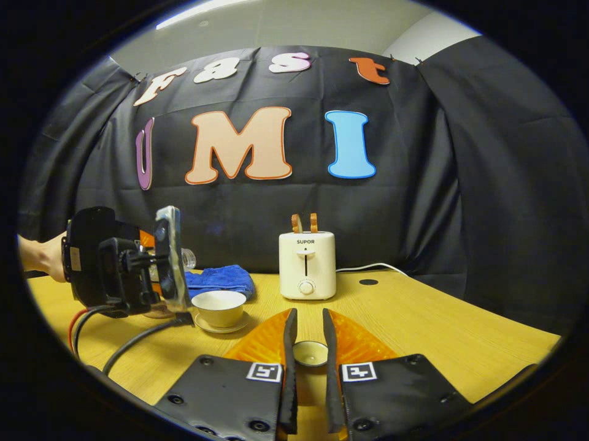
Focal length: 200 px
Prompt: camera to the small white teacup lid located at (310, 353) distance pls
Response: 100 millimeters

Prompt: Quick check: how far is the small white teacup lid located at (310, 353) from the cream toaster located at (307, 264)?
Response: 309 millimeters

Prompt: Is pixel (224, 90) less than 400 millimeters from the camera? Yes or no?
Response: no

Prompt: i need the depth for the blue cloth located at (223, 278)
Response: 463 millimeters

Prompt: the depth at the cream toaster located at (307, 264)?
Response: 409 millimeters

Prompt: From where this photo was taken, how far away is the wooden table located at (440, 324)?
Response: 209 millimeters

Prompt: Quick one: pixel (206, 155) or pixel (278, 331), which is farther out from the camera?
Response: pixel (206, 155)

